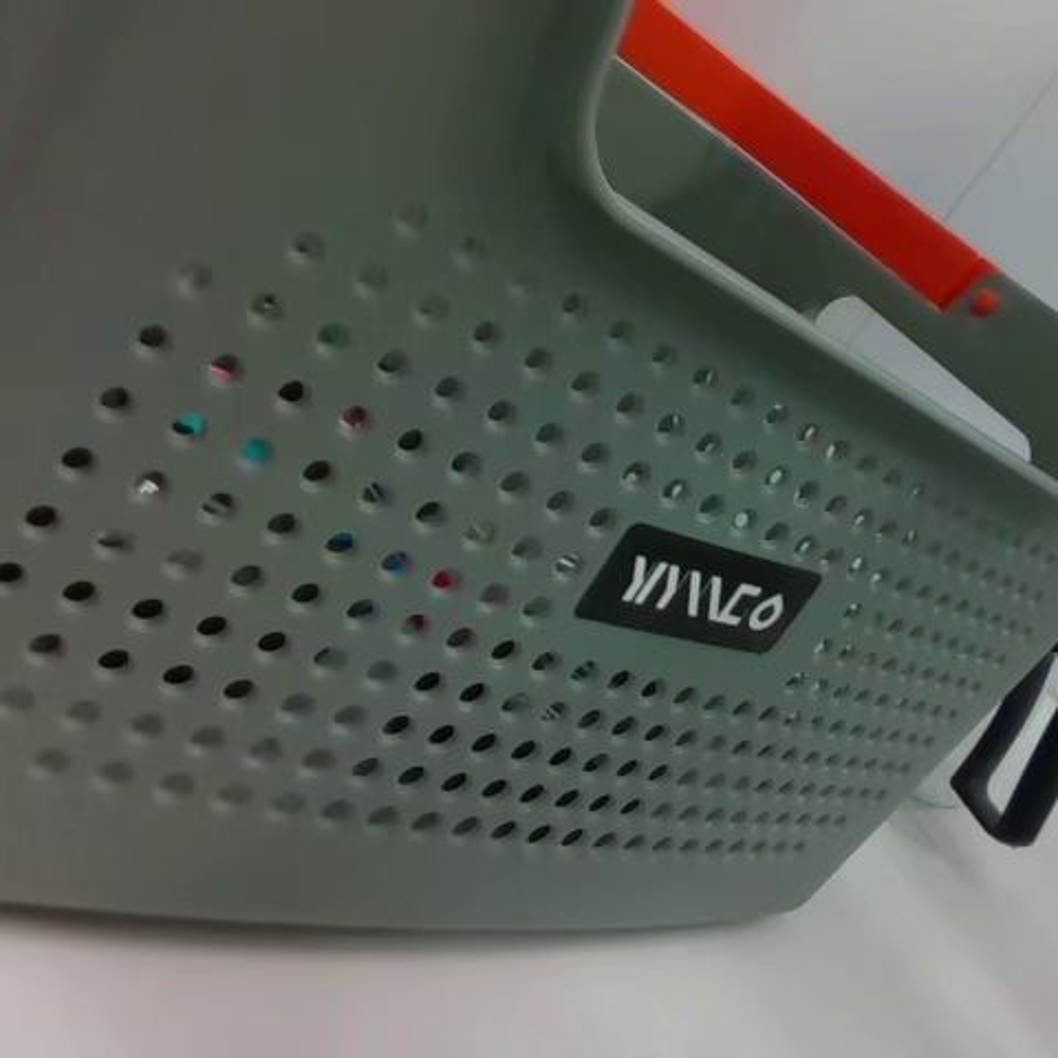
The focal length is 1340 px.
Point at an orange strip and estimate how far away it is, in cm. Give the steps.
Position in the image: (668, 54)
Edge pixels: (781, 179), (819, 131)
Apparent size = √((819 - 781)² + (179 - 131)²) = 61 px
True size ≈ 2.2 cm
Distance = focal length · true size / apparent size = 1340 · 2.2 / 61 = 48.3 cm
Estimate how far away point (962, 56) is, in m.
0.571
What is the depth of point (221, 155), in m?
0.161
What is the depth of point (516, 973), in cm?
30.2
